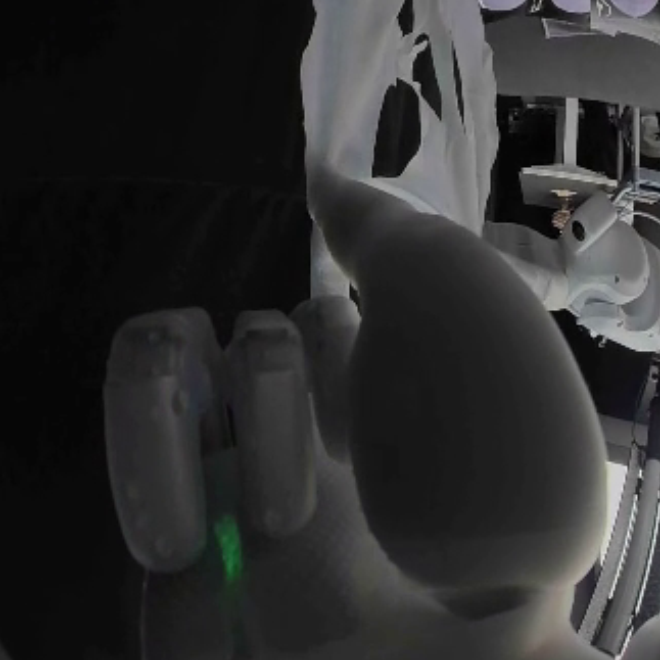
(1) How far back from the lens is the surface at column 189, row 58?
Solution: It's roughly 0.295 metres from the lens.
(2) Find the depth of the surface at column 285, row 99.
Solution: Somewhere near 0.433 metres.
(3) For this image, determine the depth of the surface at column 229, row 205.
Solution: The camera is 0.421 metres from the surface at column 229, row 205.
